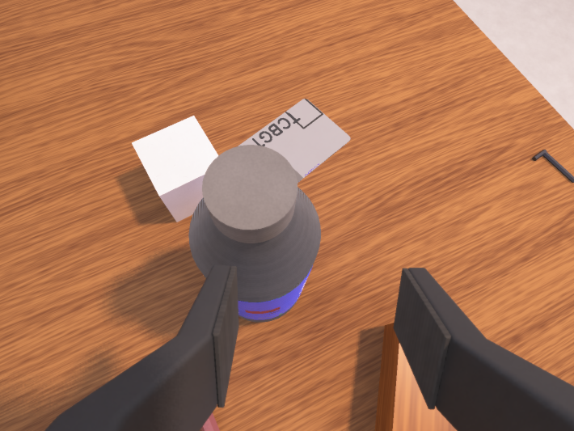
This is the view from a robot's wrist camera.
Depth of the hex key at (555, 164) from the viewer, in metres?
~0.280m
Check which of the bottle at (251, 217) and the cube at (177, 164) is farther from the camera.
the cube
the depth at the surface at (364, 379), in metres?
~0.217m
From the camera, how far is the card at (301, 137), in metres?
~0.282m
